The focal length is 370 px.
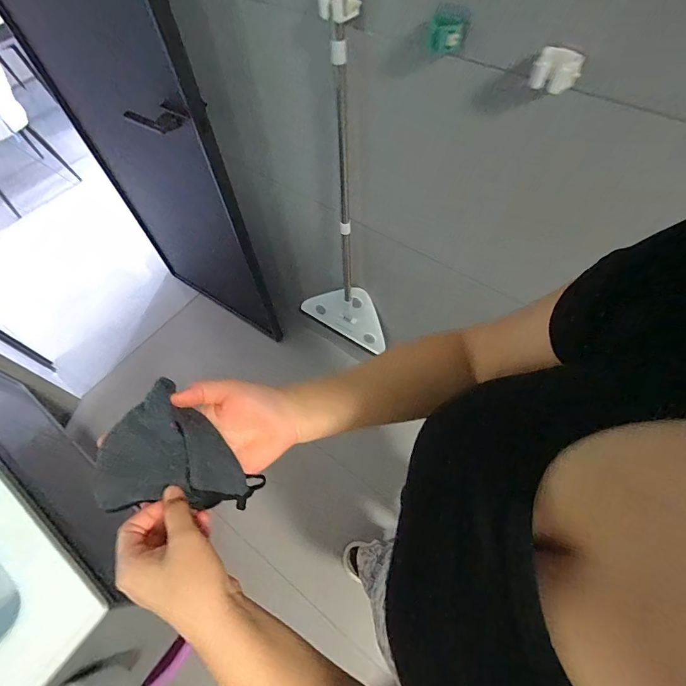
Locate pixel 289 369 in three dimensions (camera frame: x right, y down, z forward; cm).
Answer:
(-25.5, 12.4, 175.0)

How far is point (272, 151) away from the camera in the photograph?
1.007 m

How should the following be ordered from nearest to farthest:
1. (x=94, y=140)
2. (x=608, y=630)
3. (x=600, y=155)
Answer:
(x=608, y=630) < (x=600, y=155) < (x=94, y=140)

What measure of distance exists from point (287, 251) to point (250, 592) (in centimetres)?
116.0

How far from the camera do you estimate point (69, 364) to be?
7.286ft

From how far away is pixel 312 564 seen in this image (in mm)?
1314

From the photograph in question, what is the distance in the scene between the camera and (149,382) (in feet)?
5.364

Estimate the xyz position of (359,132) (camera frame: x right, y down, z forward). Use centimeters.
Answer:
(3.5, -44.0, 77.5)

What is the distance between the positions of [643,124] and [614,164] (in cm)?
6.1

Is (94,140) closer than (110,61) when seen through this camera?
No

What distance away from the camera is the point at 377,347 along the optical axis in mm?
1307

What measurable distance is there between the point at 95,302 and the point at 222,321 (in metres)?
1.265

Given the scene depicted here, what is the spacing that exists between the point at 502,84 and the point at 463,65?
2.56 inches

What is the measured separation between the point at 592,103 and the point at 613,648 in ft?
1.869

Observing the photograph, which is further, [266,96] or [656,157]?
[266,96]

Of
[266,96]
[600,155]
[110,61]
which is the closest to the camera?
[600,155]

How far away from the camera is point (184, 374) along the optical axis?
1.687 metres

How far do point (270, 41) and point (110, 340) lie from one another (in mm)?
2197

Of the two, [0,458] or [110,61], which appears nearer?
[0,458]

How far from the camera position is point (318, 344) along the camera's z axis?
167.8 cm

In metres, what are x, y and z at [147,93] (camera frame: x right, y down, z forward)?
(-0.573, -0.732, 1.088)

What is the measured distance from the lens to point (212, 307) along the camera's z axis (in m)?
1.682

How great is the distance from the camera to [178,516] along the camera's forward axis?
0.309 m
